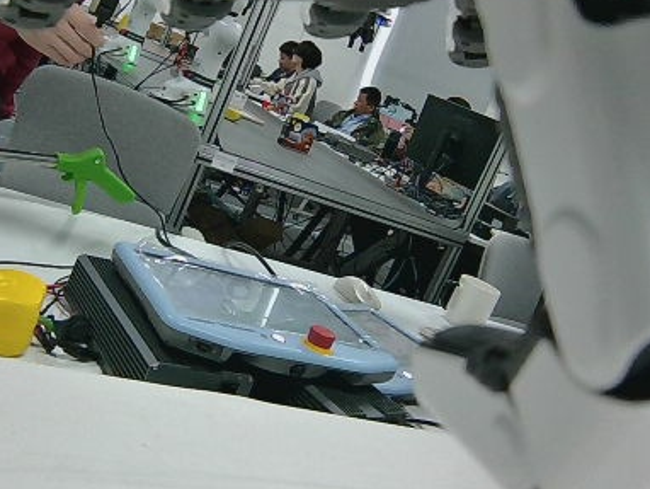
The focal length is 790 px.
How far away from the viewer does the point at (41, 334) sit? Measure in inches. Approximately 31.0 in.
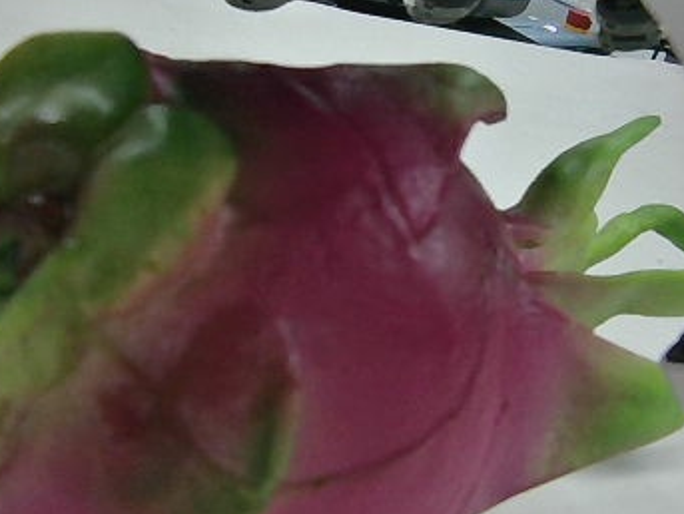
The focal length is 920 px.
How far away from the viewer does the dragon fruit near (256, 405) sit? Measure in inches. Approximately 4.7 in.
